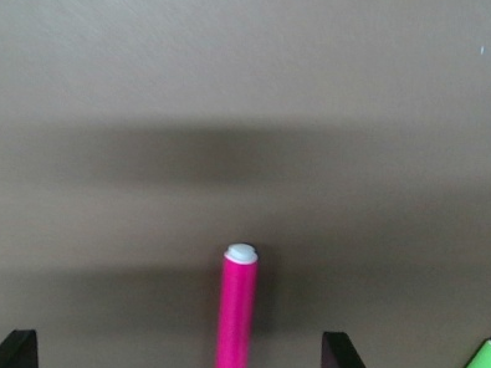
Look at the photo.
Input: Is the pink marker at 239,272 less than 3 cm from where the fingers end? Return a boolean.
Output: False
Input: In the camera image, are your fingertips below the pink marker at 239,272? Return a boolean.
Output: True
